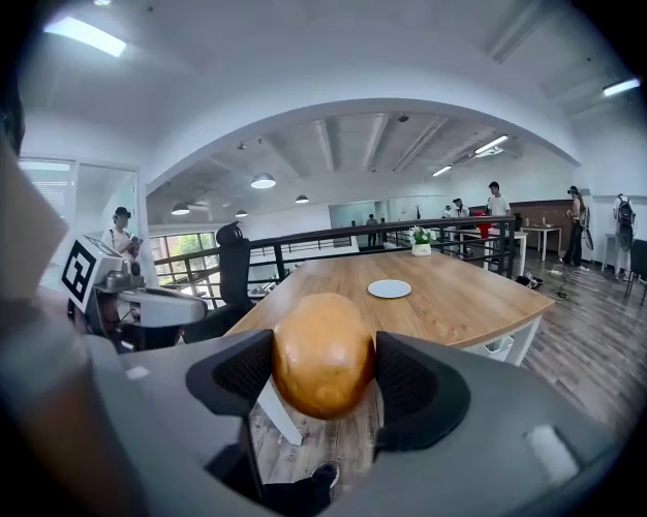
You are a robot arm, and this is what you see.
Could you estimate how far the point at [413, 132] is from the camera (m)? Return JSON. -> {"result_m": 3.28}
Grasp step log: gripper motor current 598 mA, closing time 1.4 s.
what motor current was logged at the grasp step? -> The gripper motor current was logged as 598 mA.
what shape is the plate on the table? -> It's round and looks like a flattened oval from this angle.
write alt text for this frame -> A gripper holds a round orange-brown object in front of a wooden table in a large open workspace.
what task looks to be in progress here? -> Probably putting the held item on the plate
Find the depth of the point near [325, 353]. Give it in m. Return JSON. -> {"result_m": 0.07}
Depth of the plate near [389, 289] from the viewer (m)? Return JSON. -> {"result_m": 0.54}
